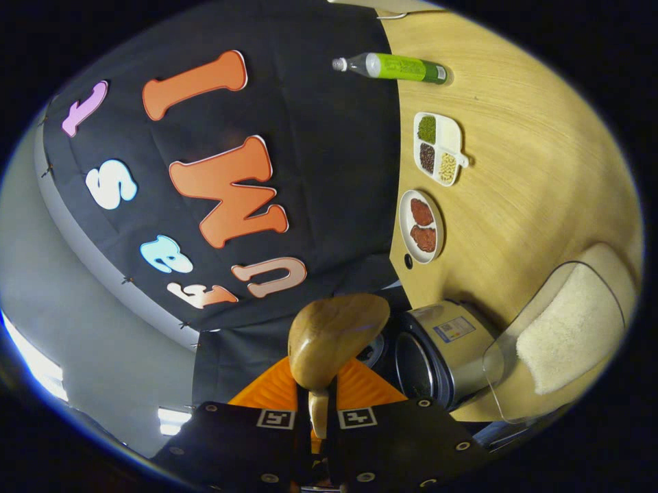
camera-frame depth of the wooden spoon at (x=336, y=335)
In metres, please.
0.084 metres
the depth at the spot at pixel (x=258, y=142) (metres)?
0.516 metres
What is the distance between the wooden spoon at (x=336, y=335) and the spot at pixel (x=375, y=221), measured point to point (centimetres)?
77.3 centimetres
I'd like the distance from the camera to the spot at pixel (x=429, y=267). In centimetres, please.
62.3 centimetres
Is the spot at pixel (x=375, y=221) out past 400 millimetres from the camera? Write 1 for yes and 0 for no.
1
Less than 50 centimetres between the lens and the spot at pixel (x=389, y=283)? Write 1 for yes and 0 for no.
0
